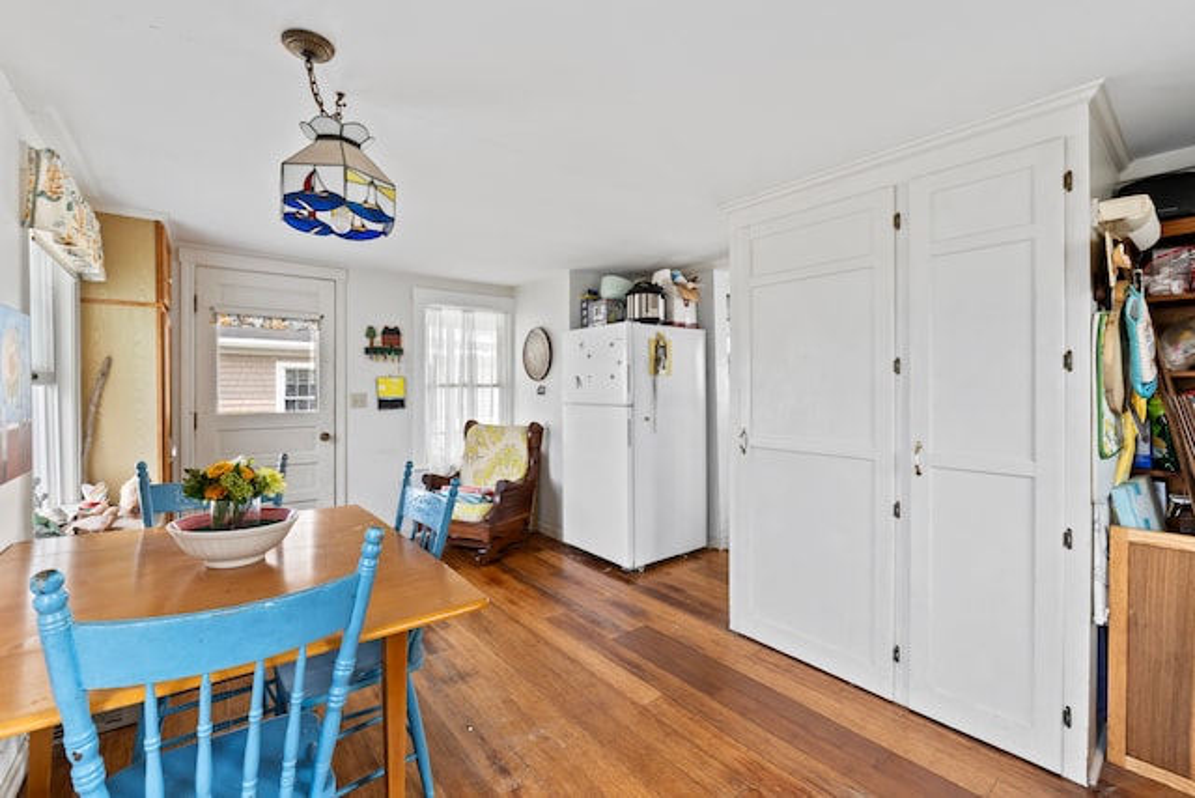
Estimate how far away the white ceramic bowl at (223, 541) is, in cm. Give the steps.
Edges: (165, 529), (296, 519)
Physical span ≈ 35.2 cm
Span in pixels = √((296 − 165)² + (529 − 519)²) = 131 px
Focal length ≈ 550 px
Depth = focal length × physical span / span in pixels = 550 × 35.2 / 131 = 147.8 cm
